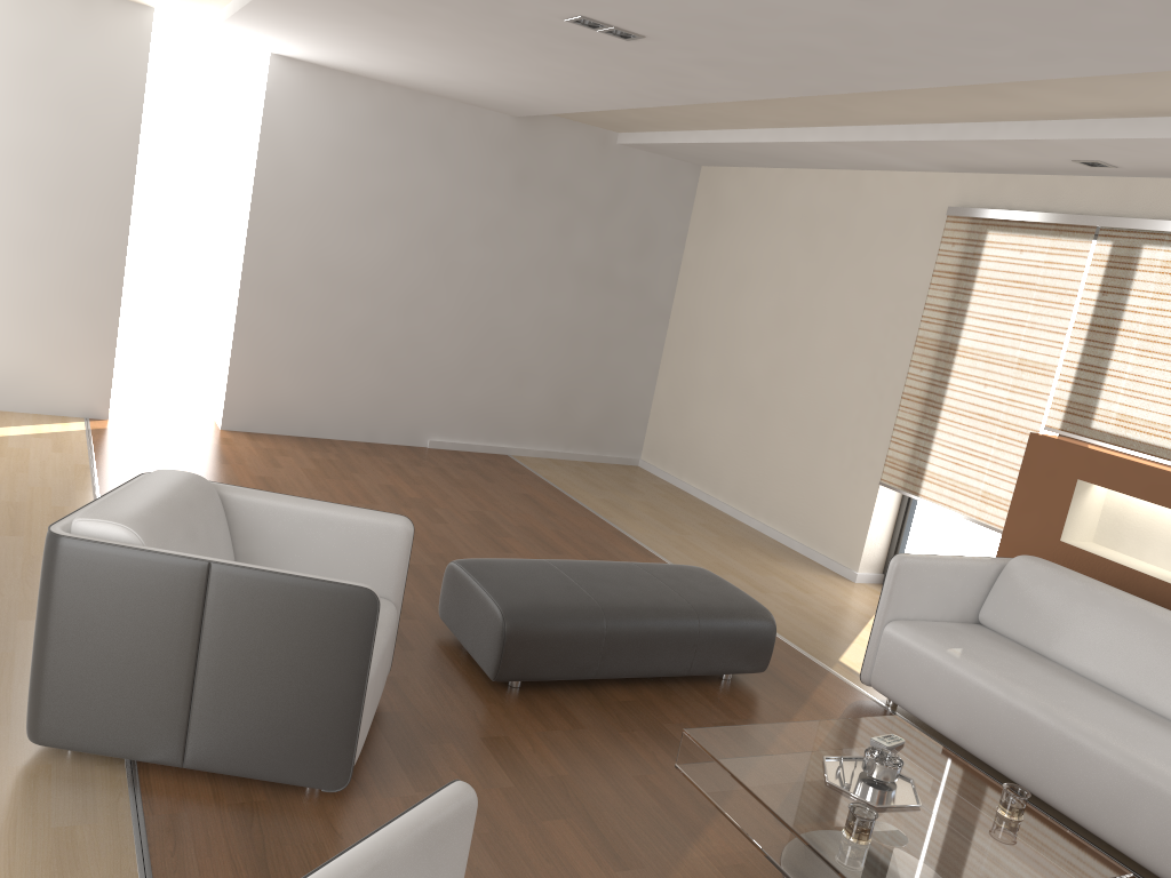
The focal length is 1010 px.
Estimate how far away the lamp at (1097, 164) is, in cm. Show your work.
Edges: (1075, 163), (1113, 165)
Real span ≈ 18.1 cm
Span in pixels = sqrt((1113 - 1075)^2 + (165 - 163)^2) = 38 px
Distance = focal length * real span / span in pixels = 1010 * 18.1 / 38 = 481.1 cm
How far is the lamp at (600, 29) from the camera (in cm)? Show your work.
Edges: (568, 18), (637, 39)
Real span ≈ 28.4 cm
Span in pixels = sqrt((637 - 568)^2 + (39 - 18)^2) = 72 px
Distance = focal length * real span / span in pixels = 1010 * 28.4 / 72 = 398.4 cm
